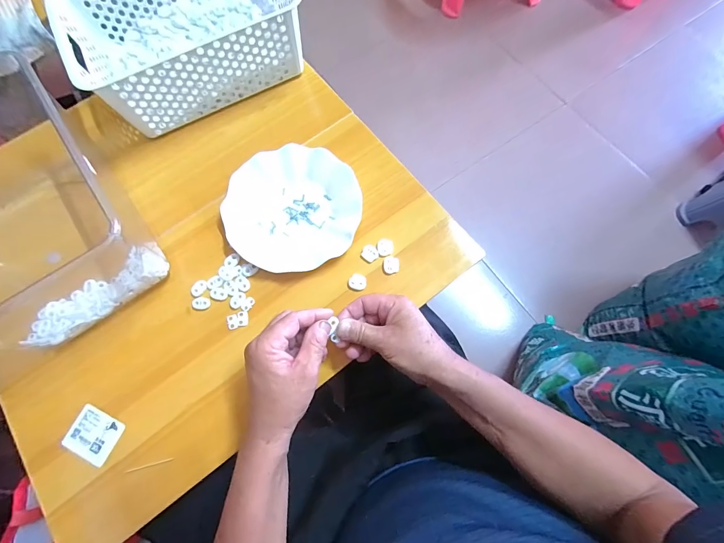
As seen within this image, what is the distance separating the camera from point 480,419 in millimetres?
337

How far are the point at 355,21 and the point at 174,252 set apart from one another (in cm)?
130.2

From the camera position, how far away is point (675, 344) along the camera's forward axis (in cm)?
69.9

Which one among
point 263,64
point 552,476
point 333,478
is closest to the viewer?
point 552,476

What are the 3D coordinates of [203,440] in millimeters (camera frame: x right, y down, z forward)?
(-187, 198, 388)

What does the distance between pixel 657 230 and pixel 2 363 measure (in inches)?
57.32

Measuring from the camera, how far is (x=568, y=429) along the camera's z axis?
325 millimetres

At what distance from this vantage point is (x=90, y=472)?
38.0cm

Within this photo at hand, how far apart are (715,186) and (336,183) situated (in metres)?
1.146

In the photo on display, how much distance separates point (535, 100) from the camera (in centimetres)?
111.9

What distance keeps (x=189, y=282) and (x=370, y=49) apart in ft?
4.230

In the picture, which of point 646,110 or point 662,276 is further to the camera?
point 646,110

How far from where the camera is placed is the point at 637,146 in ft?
3.943

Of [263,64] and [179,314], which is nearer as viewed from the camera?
[179,314]

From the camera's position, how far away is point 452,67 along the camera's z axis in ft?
4.099

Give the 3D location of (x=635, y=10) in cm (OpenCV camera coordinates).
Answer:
(97.3, -92.9, 117.7)

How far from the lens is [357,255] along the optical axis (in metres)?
0.445

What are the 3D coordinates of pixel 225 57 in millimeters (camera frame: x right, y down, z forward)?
(-186, -290, 449)

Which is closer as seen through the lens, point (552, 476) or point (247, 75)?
point (552, 476)

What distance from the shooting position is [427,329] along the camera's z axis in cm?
34.5

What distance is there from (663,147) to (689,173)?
13.7cm

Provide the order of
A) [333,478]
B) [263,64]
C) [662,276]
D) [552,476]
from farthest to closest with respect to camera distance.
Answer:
[662,276] > [263,64] > [333,478] > [552,476]

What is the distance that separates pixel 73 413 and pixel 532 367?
0.819 meters
